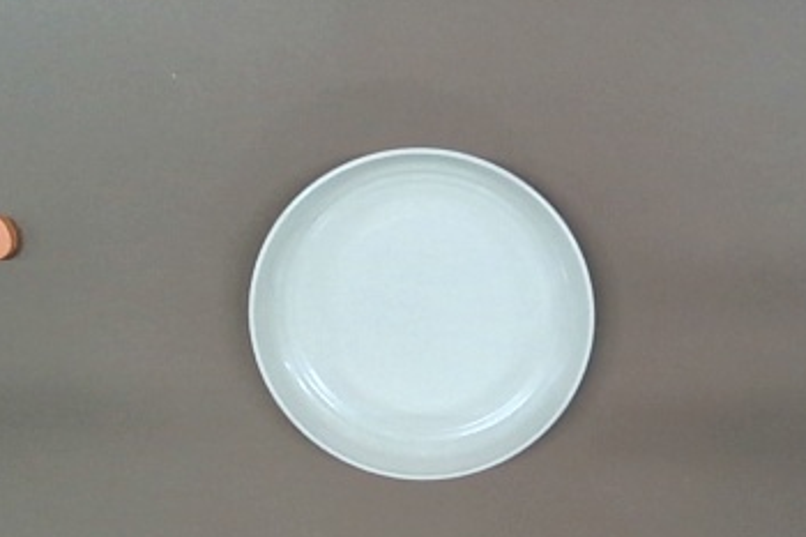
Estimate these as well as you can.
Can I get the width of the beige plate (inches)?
about 7.9 inches
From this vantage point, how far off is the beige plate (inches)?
about 21.1 inches
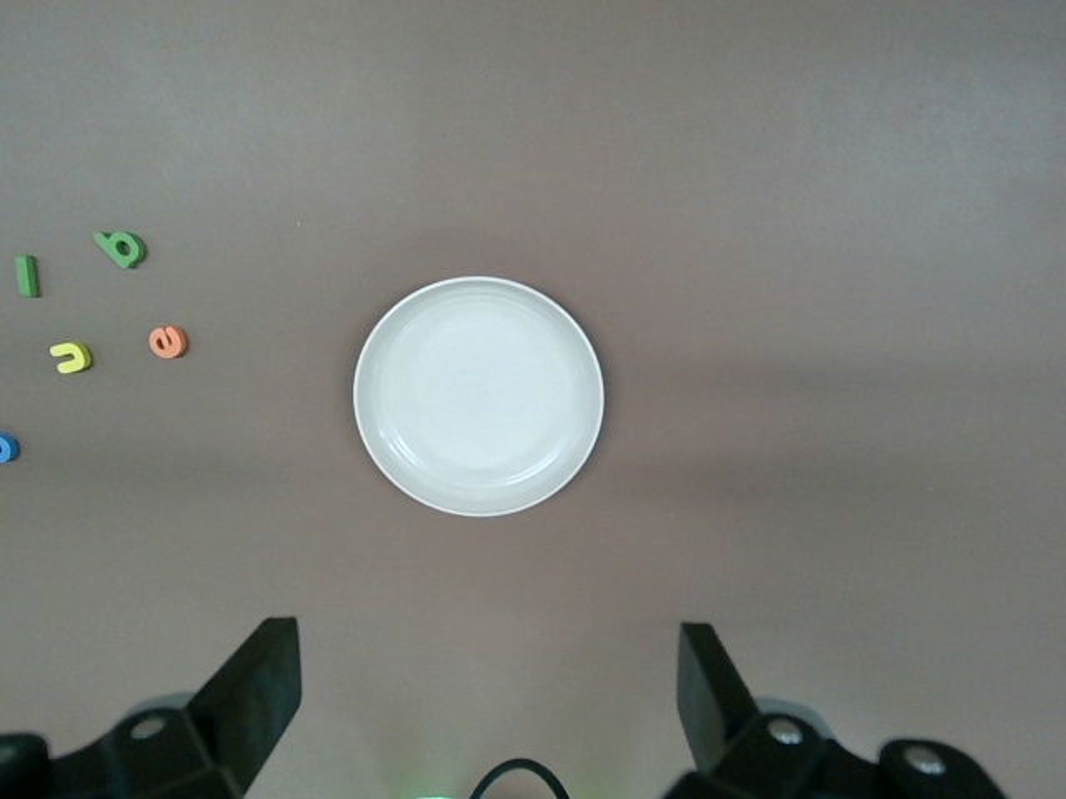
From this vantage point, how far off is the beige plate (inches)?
about 21.0 inches
